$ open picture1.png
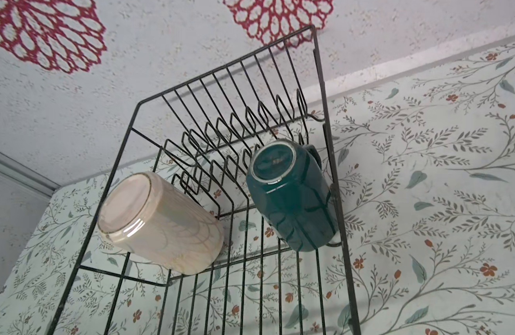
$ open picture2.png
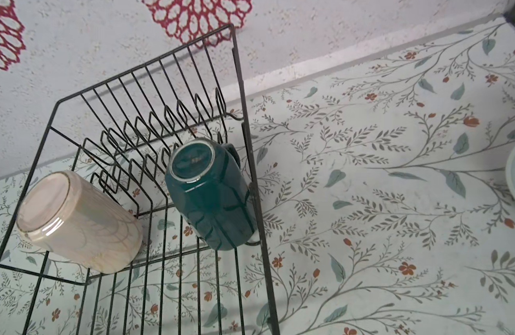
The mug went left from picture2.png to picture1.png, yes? No
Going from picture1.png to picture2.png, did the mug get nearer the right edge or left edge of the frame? Left edge
